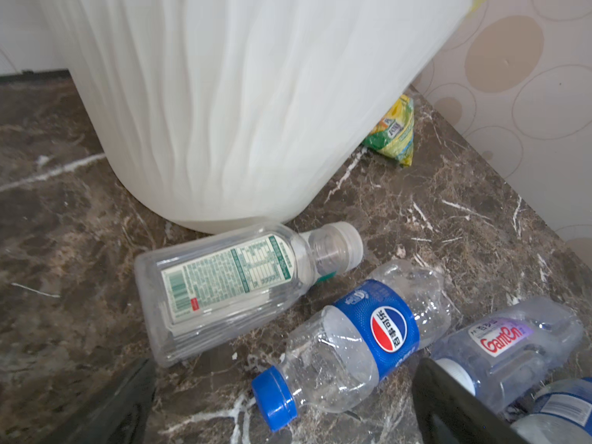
**Find the green-yellow snack packet in the camera frame (x right, y down, z forward) and report its coordinates in millimetres.**
134, -103, 332

**What translation vector, in millimetres, points from the camera to the Pepsi bottle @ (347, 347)? Axes: x right, y down, z forward.**
40, 73, 163

